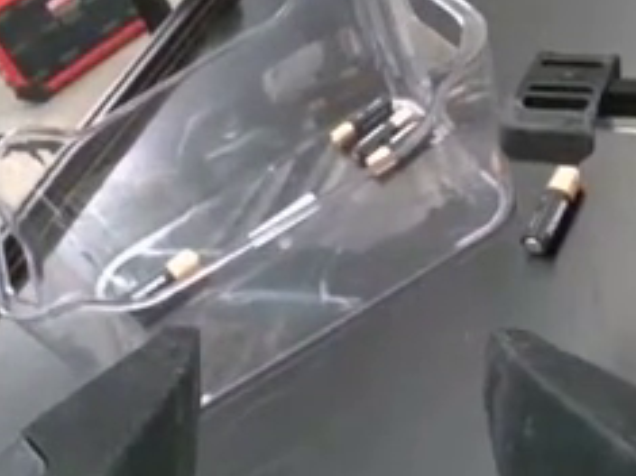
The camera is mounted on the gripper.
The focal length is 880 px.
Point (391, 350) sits 0.413 meters from the camera.
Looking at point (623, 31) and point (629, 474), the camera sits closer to point (629, 474).
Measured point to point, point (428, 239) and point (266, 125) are 0.135 meters apart.
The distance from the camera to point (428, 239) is 0.439 meters.
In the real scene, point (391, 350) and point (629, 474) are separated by 0.341 meters, point to point.
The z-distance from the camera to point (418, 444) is 0.372 meters.
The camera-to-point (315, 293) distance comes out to 0.429 meters.
